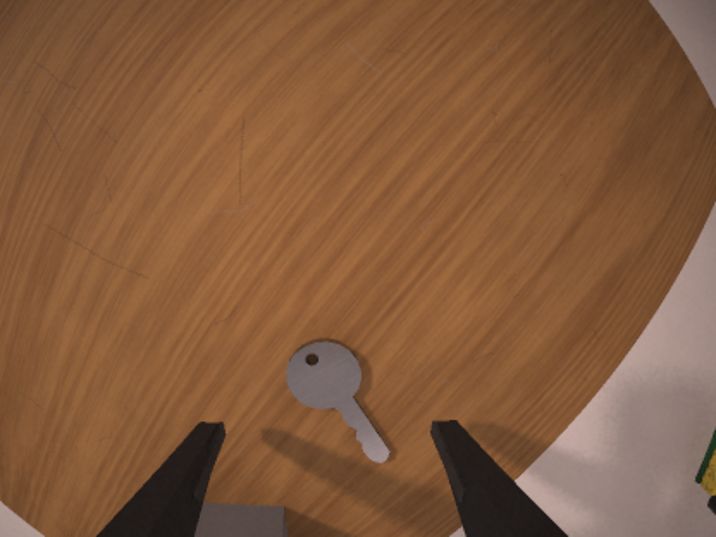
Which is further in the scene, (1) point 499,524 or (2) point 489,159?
(2) point 489,159

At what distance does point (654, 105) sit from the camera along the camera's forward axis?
10.9cm

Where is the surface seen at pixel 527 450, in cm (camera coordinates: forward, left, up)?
(12.7, -7.3, -7.3)

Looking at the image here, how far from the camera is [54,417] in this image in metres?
0.102

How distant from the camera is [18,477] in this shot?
10.3 cm

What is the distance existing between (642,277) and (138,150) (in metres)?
0.189

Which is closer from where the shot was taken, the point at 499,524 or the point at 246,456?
the point at 499,524

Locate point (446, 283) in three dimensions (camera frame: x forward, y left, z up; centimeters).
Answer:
(11.1, -2.7, -0.4)

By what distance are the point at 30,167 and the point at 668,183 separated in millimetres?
246

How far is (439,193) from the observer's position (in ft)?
0.347

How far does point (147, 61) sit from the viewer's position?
0.088m

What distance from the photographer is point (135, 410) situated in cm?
10.6

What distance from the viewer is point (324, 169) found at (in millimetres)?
101

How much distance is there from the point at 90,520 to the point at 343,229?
0.596 ft

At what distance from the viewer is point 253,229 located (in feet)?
0.333

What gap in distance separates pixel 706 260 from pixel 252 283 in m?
0.208

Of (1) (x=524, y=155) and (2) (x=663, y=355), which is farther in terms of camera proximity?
(2) (x=663, y=355)

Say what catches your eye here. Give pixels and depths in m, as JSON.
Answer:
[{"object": "key", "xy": [334, 388], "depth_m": 0.109}]
